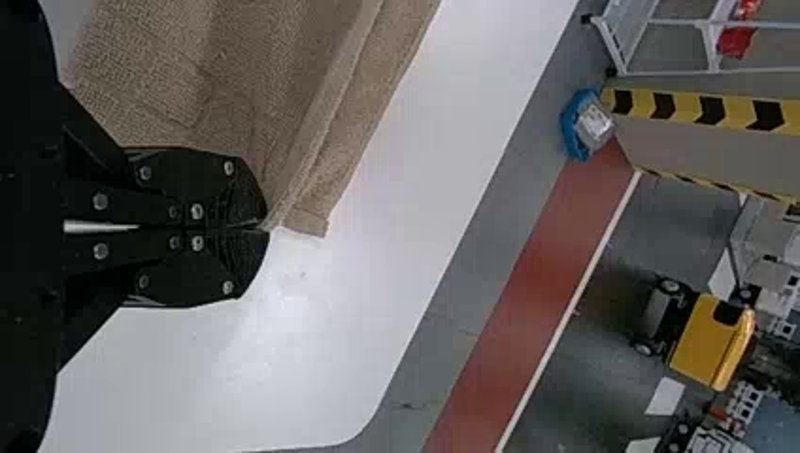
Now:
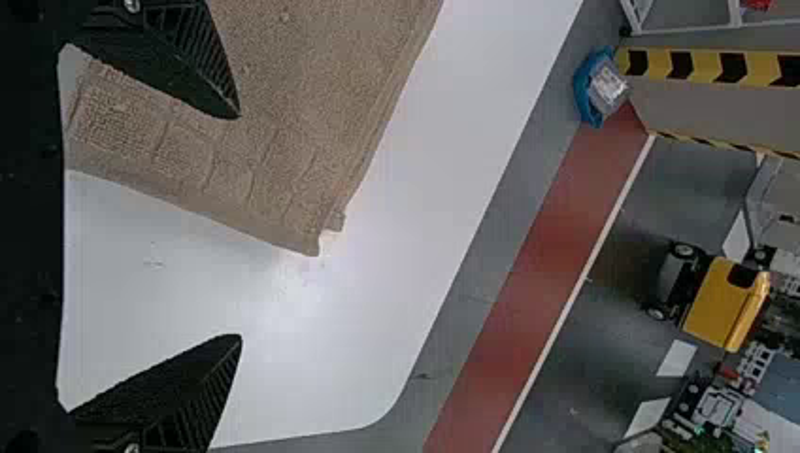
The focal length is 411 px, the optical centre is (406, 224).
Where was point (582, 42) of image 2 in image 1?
[570, 80]
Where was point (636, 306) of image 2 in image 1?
[624, 341]
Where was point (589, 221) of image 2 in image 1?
[577, 254]
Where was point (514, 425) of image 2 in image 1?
out of view
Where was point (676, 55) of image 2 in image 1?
[659, 97]
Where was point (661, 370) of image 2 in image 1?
[650, 408]
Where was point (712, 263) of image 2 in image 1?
[698, 300]
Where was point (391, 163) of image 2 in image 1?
[374, 178]
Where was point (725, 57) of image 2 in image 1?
[704, 100]
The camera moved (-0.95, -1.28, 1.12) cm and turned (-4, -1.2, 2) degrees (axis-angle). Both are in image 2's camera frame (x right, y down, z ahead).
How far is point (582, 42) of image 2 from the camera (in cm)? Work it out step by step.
In image 1: (570, 80)
Lens distortion: small
Corrected for the turn = (570, 80) rotated by (4, 1.2, -2) degrees = (579, 39)
Disparity in x = 579 - 582 = -3 px, too small to triangulate
Estimated depth ≈ 179.4 cm
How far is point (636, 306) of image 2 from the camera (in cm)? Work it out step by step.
In image 1: (624, 341)
Lens distortion: small
Corrected for the turn = (624, 341) rotated by (4, 1.2, -2) degrees = (635, 304)
Disparity in y = 304 - 306 = -2 px, too small to triangulate
Estimated depth ≈ 383.4 cm
